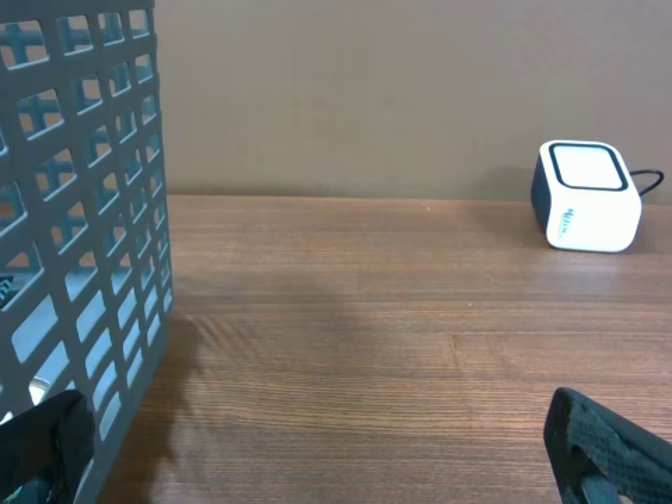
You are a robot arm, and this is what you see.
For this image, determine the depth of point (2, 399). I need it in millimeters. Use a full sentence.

Along the camera's viewing axis, point (2, 399) is 144 millimeters out.

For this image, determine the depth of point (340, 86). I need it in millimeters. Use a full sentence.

Along the camera's viewing axis, point (340, 86) is 573 millimeters out.

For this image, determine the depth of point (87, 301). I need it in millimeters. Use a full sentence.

Along the camera's viewing axis, point (87, 301) is 199 millimeters out.

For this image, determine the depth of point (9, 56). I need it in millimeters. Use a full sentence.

Along the camera's viewing axis, point (9, 56) is 310 millimeters out.

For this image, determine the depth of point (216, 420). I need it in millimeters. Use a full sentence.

Along the camera's viewing axis, point (216, 420) is 303 millimeters out.

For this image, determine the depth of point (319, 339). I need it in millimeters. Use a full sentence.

Along the camera's viewing axis, point (319, 339) is 375 millimeters out.

